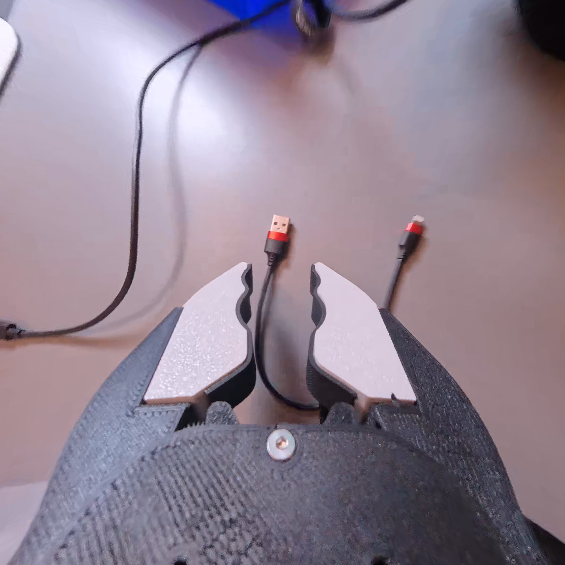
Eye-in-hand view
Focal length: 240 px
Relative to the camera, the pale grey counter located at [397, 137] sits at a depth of 18 cm.
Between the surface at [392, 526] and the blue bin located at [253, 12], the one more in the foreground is the surface at [392, 526].
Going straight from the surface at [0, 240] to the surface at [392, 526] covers 29 cm.
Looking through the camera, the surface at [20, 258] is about 18 cm away.
